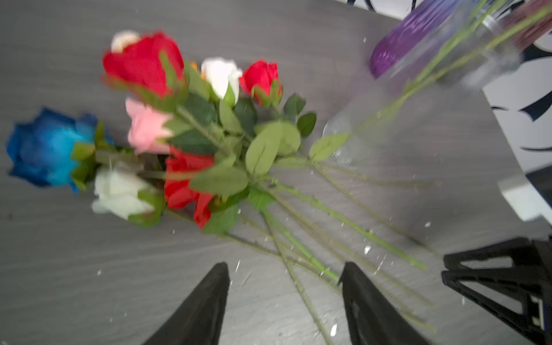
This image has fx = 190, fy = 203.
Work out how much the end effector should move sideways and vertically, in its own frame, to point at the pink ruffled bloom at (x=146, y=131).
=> left 0.128 meters; up 0.032 meters
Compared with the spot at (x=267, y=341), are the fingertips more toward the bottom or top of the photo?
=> top
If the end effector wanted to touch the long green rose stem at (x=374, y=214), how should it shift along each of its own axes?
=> right 0.148 meters; down 0.116 meters; forward 0.178 meters
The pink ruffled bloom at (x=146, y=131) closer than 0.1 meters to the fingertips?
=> no
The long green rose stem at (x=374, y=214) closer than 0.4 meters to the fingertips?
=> yes
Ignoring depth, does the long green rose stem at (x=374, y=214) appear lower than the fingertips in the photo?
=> no
